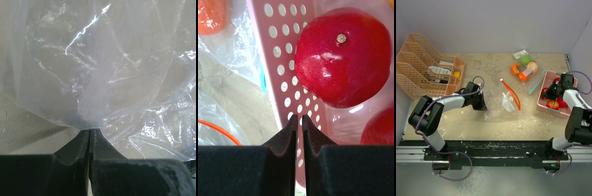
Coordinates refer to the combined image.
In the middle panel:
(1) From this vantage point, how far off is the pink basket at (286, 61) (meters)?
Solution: The pink basket at (286, 61) appears at a camera distance of 0.137 m.
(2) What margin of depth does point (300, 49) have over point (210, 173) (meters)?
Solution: Taking point (210, 173) as the reference, point (300, 49) is farther away by 0.083 m.
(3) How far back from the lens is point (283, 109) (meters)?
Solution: The z-distance from the camera to point (283, 109) is 0.141 m.
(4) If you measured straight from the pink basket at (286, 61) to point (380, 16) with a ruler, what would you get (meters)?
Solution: The distance from the pink basket at (286, 61) to point (380, 16) is 0.091 m.
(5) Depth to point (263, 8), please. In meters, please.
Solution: Point (263, 8) has a depth from the camera of 0.113 m.
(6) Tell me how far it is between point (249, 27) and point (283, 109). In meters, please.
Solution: Point (283, 109) lies at a distance from point (249, 27) of about 0.115 m.
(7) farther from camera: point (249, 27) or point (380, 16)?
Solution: From the camera's viewpoint, the farther of point (249, 27) and point (380, 16) is point (249, 27).
